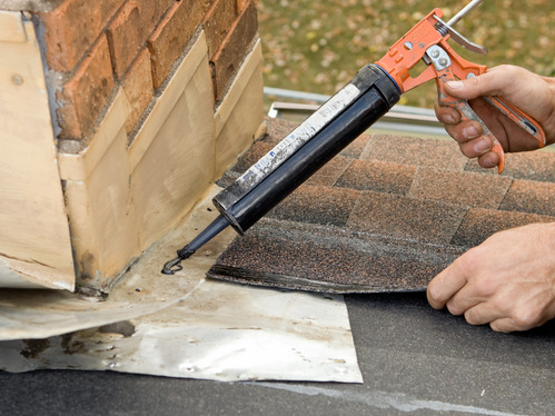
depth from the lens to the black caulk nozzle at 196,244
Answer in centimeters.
around 102.3 cm
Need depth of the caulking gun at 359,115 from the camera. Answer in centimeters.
around 102.2 cm
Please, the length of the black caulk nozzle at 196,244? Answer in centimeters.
around 7.0 cm
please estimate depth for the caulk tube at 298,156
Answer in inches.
around 39.6 in
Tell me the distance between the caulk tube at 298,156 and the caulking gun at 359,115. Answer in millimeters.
around 65 mm
